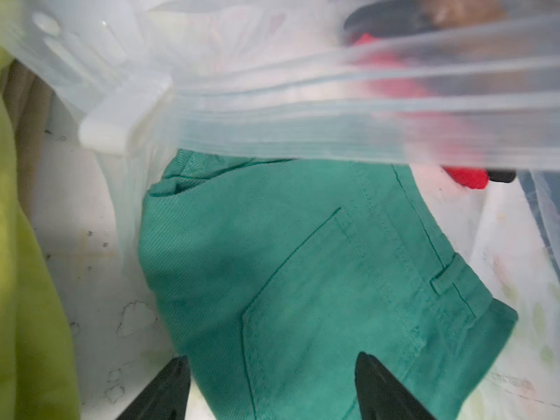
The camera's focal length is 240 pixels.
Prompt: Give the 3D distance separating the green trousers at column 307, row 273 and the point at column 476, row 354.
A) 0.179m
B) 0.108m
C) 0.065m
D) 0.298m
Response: A)

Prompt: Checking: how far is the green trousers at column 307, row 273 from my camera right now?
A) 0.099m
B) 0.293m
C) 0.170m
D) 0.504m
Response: C)

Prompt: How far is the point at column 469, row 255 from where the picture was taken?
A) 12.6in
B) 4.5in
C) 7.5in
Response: A)

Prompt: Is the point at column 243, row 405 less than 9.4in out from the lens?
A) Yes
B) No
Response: A)

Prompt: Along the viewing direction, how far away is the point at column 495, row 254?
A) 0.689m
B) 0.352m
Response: B)

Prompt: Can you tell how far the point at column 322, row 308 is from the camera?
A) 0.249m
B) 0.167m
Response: B)

